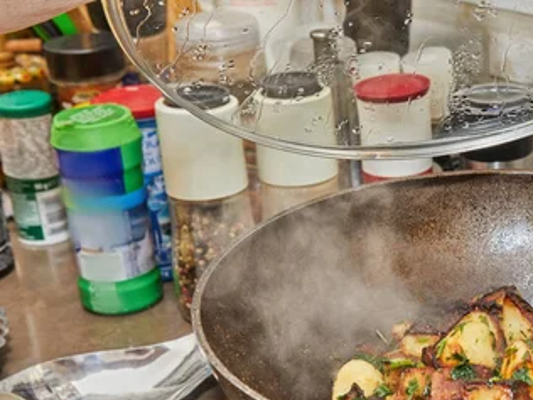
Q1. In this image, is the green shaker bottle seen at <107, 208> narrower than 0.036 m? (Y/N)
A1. N

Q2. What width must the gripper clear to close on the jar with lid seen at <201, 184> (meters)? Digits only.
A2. 0.06

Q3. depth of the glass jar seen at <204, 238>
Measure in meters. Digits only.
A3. 1.27

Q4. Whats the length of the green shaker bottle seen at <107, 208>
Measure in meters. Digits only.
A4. 0.14

